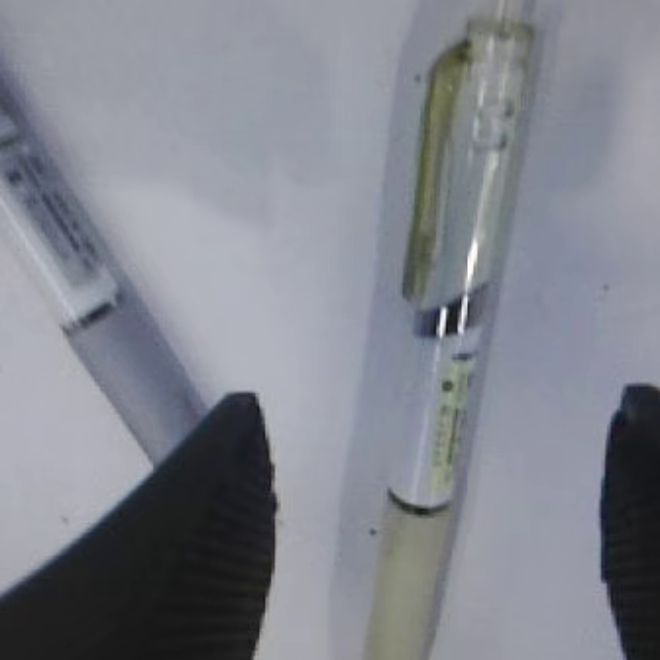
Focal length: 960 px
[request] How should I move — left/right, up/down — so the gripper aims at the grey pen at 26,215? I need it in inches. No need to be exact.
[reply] It needs 3 inches left and 0 inches up.
